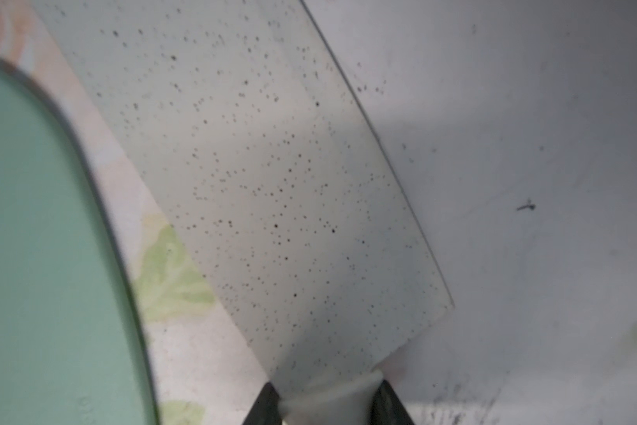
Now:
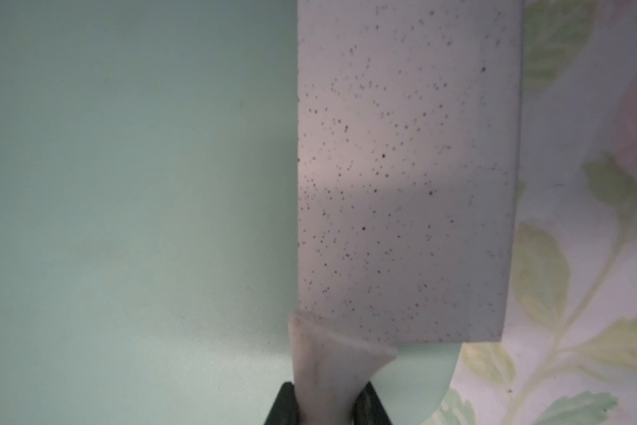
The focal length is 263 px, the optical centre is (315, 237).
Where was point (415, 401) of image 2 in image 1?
out of view
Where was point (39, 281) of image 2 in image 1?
out of view
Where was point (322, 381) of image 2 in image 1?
moved
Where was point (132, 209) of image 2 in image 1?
out of view
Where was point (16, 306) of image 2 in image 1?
out of view
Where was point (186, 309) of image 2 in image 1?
out of view
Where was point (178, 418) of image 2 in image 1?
out of view
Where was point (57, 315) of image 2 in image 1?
out of view
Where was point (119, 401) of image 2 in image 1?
out of view
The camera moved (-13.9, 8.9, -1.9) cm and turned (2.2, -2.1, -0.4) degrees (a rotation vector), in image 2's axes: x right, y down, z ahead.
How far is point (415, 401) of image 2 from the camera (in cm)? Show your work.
Match in image 1: out of view, so can't triangulate
Depth ≈ 13.4 cm
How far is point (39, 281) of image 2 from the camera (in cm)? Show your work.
Match in image 1: out of view, so can't triangulate
Depth ≈ 13.0 cm
